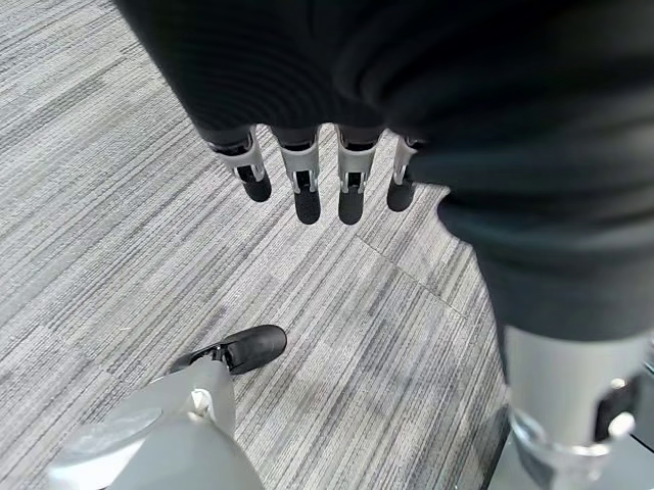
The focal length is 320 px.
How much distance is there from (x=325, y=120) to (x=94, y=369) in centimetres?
50.3

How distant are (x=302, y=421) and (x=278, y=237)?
0.984 feet

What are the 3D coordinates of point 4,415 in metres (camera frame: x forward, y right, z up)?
(0.383, -0.401, -0.188)

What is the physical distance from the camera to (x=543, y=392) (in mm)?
78

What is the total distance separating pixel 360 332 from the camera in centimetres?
54.5

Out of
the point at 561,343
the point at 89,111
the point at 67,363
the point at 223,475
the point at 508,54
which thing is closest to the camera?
the point at 508,54

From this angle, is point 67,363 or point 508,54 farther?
point 67,363

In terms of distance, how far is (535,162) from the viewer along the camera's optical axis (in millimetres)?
50

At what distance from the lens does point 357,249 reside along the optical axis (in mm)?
593

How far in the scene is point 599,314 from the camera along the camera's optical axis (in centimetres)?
6.2

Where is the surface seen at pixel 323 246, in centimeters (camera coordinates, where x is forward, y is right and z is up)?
(57.6, -1.5, 3.1)

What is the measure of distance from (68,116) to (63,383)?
0.41m

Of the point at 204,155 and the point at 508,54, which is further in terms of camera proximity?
the point at 204,155

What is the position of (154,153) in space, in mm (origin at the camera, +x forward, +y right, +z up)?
(536, -297, 185)

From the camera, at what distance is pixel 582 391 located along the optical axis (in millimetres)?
72

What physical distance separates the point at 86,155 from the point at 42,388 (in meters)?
0.35

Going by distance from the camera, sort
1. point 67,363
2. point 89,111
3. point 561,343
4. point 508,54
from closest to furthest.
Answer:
point 508,54 → point 561,343 → point 67,363 → point 89,111

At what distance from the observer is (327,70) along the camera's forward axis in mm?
62

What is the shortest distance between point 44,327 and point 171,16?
0.53m

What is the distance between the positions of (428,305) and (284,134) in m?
0.55

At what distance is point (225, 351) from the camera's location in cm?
45.5

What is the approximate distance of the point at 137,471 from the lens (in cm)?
17.8

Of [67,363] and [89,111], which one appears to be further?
[89,111]
